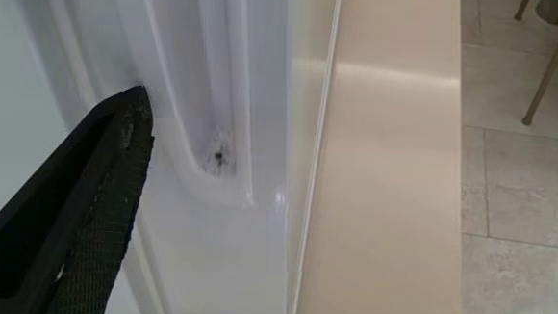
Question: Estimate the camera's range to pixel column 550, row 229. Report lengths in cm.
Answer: 149.8 centimeters

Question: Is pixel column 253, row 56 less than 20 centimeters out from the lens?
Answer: Yes

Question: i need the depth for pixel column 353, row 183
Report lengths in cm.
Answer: 38.2 centimeters

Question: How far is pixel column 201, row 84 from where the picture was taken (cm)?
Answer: 12.6 centimeters

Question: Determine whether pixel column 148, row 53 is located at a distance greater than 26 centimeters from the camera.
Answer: No

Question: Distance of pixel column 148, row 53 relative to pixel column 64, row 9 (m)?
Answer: 0.017 meters

